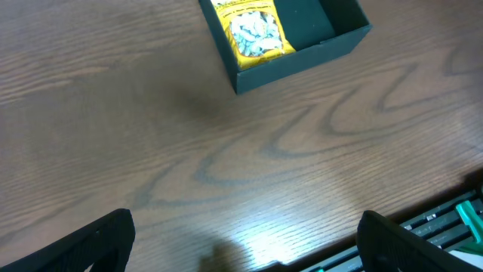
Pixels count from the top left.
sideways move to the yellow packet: 0.5 cm right
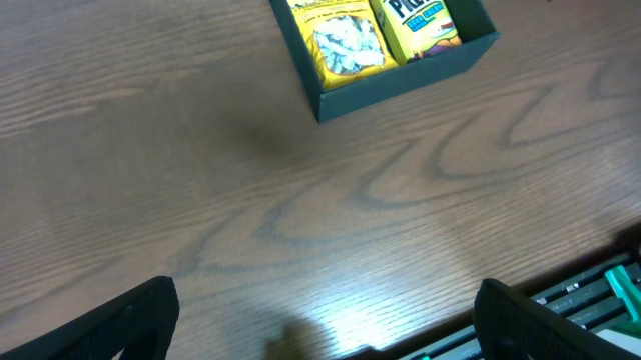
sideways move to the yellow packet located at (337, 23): 1.6 cm right
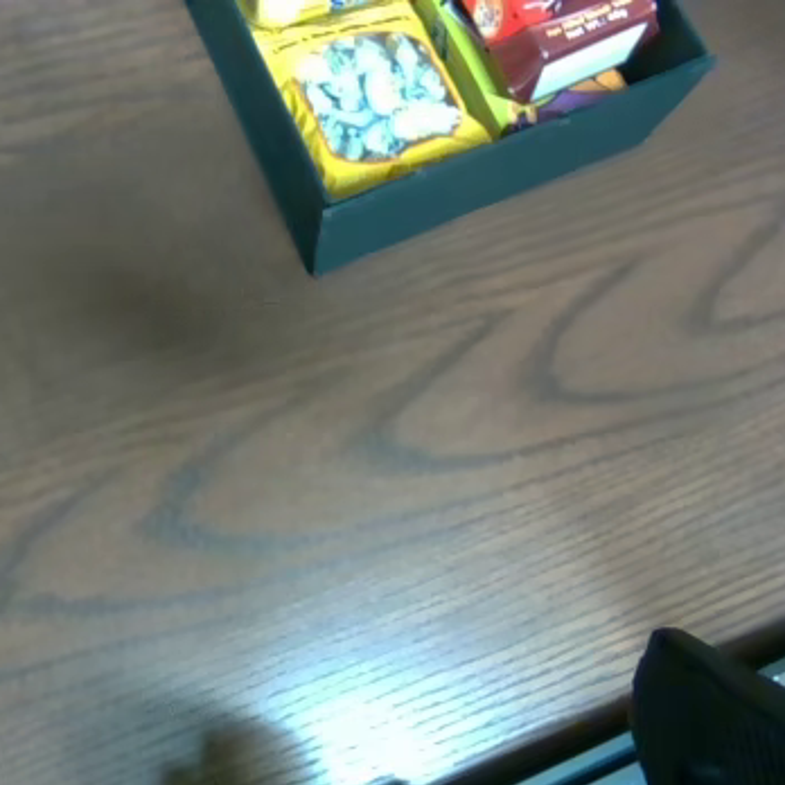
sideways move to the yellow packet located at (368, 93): 3.8 cm right
